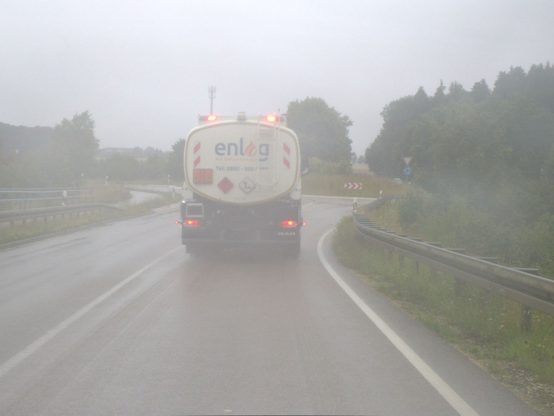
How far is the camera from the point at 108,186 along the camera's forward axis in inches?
935

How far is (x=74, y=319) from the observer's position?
538 inches

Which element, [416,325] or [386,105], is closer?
[416,325]

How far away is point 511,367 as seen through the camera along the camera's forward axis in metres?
10.4

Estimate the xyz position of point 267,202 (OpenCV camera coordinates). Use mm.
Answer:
(-203, -118, 24028)

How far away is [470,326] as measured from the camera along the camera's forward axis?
12344 millimetres

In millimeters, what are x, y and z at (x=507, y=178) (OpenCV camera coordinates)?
(8957, -1145, 46275)

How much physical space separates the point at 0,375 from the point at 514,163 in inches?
1555

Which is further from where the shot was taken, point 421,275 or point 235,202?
point 235,202

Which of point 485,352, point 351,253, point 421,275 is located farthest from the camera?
point 351,253

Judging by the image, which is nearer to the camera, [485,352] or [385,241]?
[485,352]

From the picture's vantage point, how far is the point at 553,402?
8715 mm

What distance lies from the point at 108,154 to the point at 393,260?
6.13m

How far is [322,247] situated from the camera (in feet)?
78.7

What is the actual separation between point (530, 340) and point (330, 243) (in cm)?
1253

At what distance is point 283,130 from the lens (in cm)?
2396

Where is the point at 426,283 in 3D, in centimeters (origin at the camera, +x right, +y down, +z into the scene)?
(221, 111, 1757)

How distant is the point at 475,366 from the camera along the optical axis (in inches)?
401

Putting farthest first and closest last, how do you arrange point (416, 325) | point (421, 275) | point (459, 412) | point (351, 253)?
point (351, 253), point (421, 275), point (416, 325), point (459, 412)

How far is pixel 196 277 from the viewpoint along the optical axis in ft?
78.7

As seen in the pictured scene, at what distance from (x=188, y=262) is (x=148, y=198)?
1.53 metres

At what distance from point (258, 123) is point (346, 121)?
70.2 inches

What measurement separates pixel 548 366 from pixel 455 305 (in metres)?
4.21
